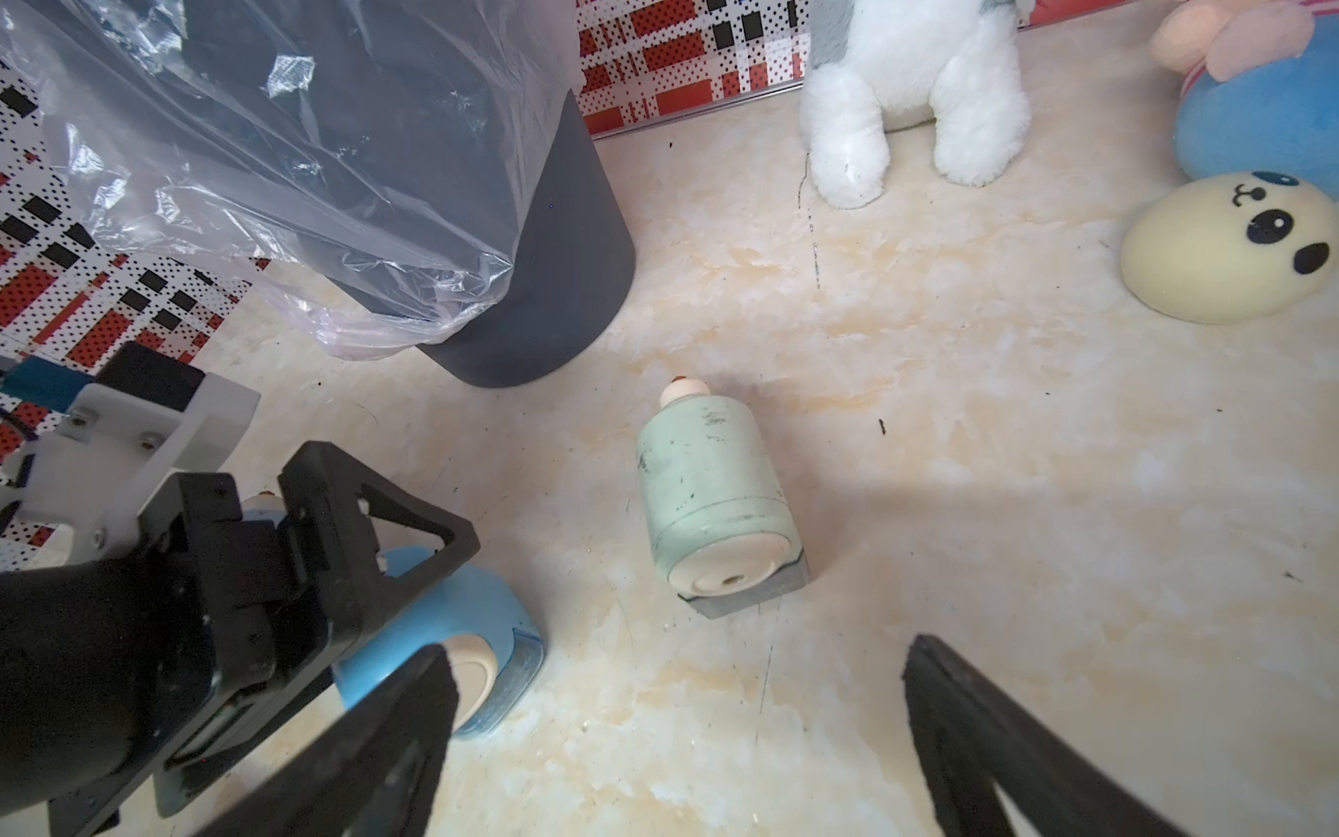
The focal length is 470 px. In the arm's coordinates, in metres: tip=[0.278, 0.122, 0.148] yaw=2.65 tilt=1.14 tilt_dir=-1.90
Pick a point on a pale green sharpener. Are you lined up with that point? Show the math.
Pale green sharpener: at (727, 553)
Where the gripper would land if lowered vertically: (782, 740)
Gap right in the image ≈ 0.000 m
Gap up in the image ≈ 0.047 m
Image right, in the arm's axes = (cos(yaw), sin(yaw)) = (cos(2.65), sin(2.65)) = (-0.882, 0.472)
Image up, in the arm's axes = (-sin(yaw), cos(yaw)) = (-0.472, -0.882)
Move = gap right × image right + gap up × image up = 0.000 × (-0.882, 0.472) + 0.047 × (-0.472, -0.882) = (-0.022, -0.041) m
Target = tip + move = (0.278, 0.122) + (-0.022, -0.041) = (0.256, 0.081) m
Distance to move = √((-0.022)² + (-0.041)²) = 0.047 m
Lined up (within 0.02 m)? 0.047 ≥ 0.02, so no
